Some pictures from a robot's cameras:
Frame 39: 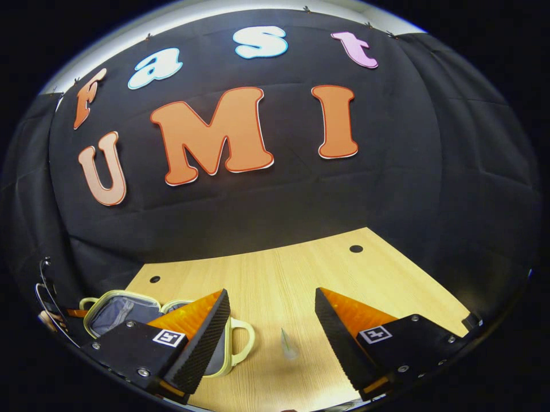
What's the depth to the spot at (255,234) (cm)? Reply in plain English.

Depth: 69.3 cm.

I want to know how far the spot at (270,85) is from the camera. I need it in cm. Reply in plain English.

Somewhere near 45.6 cm.

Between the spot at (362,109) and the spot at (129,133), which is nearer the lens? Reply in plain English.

Looks like the spot at (129,133).

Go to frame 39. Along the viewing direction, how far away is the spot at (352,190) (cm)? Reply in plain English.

Roughly 67.5 cm.

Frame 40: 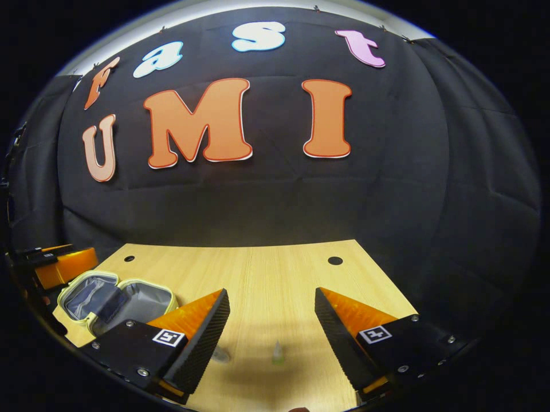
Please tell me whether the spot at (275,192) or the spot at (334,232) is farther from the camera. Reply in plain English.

The spot at (334,232), I'd say.

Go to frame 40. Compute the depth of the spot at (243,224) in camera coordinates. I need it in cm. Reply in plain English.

The spot at (243,224) sits about 65.2 cm away.

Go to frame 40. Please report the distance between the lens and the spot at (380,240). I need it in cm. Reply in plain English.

71.1 cm from the camera.

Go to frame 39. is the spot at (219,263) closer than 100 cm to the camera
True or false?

true

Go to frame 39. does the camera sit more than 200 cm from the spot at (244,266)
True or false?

false

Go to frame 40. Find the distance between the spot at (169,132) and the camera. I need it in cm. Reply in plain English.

Around 47.6 cm.

